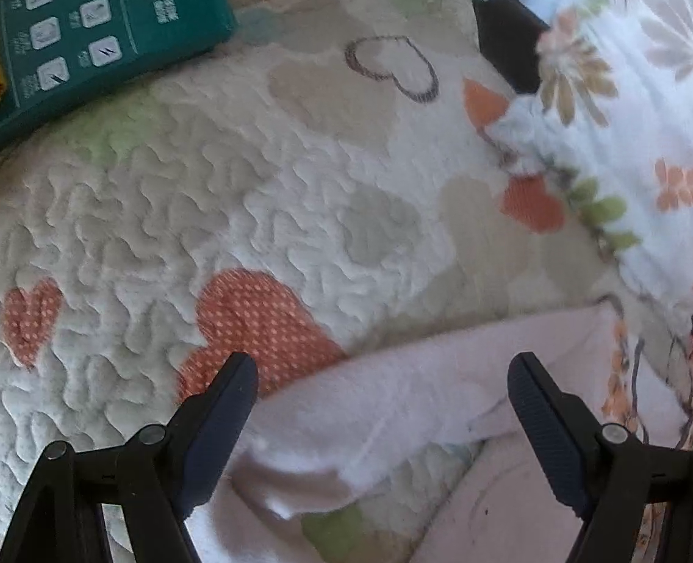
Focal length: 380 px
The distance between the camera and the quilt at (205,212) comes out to two hundred ten millimetres.
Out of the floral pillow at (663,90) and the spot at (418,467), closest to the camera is the spot at (418,467).
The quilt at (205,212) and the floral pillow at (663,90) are four hundred eighty-six millimetres apart.
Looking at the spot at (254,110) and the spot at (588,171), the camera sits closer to the spot at (254,110).
